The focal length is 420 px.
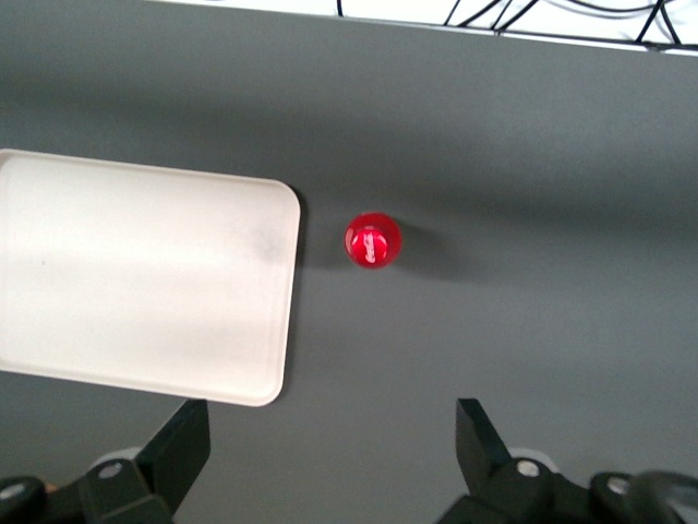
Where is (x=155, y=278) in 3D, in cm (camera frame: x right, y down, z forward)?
(-23.7, 2.0, 50.0)

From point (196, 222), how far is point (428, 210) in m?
0.268

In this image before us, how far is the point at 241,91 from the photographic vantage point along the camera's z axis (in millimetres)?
473

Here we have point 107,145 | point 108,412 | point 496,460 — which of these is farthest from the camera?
point 108,412

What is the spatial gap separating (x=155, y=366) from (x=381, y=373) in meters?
0.275

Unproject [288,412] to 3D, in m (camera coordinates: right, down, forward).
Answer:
(-0.080, 0.182, 0.509)

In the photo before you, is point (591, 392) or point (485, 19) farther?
point (591, 392)

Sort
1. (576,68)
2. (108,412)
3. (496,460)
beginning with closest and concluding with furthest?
(496,460), (576,68), (108,412)

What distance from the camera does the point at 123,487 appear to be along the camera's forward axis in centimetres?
9.0

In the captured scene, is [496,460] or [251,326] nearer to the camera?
[496,460]

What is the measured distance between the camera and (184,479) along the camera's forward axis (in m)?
0.122

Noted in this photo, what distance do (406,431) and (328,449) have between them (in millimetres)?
97

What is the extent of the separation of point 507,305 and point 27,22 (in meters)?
0.637

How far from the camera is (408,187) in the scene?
0.476 metres

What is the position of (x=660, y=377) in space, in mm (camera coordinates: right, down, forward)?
(357, 134, 485)

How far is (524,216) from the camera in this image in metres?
0.473

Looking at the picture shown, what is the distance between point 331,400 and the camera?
50.5cm

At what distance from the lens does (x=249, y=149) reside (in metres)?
0.479

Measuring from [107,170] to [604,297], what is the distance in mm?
595

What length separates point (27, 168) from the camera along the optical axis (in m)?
0.493

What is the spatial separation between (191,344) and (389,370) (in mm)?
241

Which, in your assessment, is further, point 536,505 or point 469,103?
point 469,103

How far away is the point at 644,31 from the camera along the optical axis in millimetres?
448
